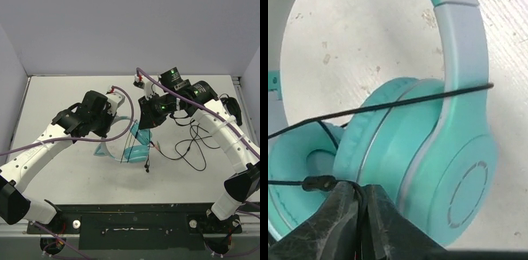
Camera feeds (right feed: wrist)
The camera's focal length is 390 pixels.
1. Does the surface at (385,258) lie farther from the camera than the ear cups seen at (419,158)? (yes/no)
No.
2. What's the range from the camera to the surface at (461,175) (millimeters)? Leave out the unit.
176
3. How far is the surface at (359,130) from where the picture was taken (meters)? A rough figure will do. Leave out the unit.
0.18
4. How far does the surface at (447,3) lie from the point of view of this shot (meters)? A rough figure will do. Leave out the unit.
0.16
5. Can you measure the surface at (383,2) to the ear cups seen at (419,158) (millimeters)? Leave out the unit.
292
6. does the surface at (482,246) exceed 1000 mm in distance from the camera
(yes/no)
No.
